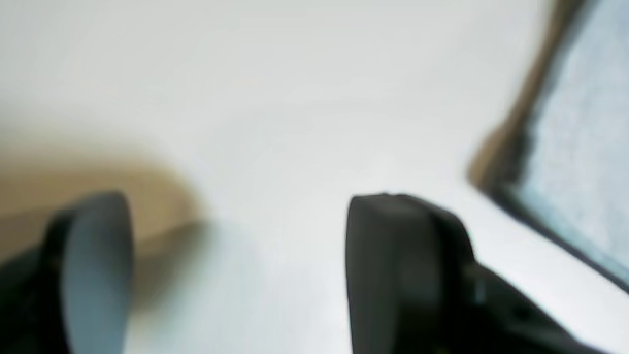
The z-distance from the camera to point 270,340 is 6 in.
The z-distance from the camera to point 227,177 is 6 in.
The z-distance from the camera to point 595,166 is 8 in.
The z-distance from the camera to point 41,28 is 6 in.
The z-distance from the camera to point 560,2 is 8 in.
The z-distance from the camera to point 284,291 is 6 in.
